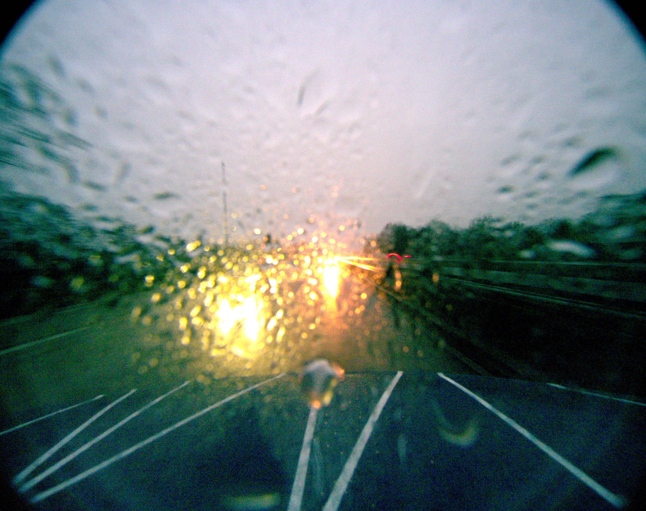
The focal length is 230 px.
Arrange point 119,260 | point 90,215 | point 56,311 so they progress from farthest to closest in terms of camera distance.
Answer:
point 119,260 > point 90,215 > point 56,311

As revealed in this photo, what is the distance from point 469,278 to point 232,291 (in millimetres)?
12100

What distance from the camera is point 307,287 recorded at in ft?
40.3

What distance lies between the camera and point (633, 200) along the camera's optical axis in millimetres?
15064

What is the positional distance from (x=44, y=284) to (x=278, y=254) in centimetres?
3652

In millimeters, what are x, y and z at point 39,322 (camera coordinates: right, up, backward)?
(-8248, -1881, -6577)

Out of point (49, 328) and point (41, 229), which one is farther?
point (41, 229)

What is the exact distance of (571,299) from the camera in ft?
21.8

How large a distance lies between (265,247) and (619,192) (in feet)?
151

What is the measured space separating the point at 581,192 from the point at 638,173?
266cm

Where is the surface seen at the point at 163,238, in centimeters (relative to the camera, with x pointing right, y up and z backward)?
(-3454, 424, -4875)

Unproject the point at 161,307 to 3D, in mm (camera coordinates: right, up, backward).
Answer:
(-6000, -1811, -8372)

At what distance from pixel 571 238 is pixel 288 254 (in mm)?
57569

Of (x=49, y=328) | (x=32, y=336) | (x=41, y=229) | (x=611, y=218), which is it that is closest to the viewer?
(x=32, y=336)

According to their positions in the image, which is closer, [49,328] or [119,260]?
[49,328]

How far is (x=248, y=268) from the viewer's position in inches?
514

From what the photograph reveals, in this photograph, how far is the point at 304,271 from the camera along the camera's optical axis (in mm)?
25088

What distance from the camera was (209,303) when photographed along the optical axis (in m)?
8.68

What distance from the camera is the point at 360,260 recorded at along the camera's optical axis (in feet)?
73.8

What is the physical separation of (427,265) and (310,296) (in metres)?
4.78

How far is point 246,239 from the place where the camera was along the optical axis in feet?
153

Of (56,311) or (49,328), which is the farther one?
(56,311)

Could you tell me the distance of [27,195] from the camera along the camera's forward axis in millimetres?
25982
